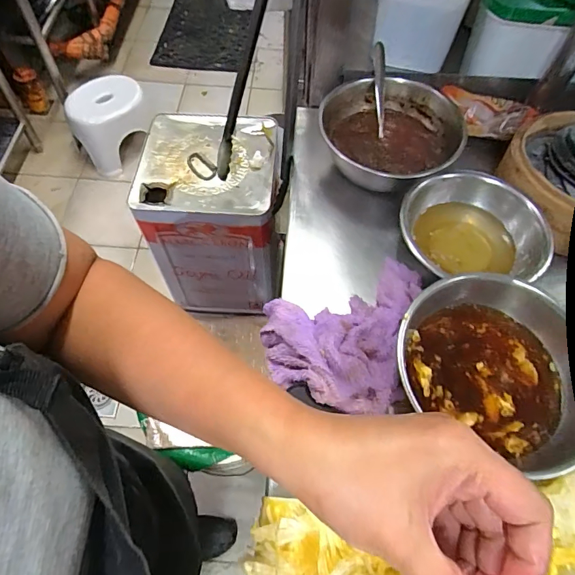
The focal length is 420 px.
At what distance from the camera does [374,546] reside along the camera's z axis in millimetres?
194

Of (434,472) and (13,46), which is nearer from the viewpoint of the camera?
(434,472)

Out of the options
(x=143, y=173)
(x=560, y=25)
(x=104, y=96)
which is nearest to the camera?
(x=560, y=25)

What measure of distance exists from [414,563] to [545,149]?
48.7cm

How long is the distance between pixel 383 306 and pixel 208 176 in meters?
0.434

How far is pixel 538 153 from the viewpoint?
19.51 inches

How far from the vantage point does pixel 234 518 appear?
43.30 inches

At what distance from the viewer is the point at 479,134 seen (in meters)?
0.567

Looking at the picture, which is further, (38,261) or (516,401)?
(516,401)

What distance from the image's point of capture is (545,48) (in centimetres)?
52.8

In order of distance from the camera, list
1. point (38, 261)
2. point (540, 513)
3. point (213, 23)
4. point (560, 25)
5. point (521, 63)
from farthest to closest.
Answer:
point (213, 23), point (521, 63), point (560, 25), point (38, 261), point (540, 513)

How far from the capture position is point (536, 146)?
0.503 meters

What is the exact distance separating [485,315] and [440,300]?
0.153 ft

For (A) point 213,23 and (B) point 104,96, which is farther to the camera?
(A) point 213,23

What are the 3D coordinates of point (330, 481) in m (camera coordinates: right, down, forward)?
(0.021, 0.093, 0.203)

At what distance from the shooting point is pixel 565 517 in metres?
0.341

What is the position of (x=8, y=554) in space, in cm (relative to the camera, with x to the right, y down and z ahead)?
(-11.0, 10.5, 16.6)

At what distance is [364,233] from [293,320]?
152 mm

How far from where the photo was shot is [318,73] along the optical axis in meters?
0.590

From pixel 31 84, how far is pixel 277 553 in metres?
1.954

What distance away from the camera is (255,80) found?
1.926m

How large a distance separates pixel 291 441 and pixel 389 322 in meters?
0.234

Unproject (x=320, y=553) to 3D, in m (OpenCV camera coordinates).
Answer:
(0.025, 0.203, 0.324)
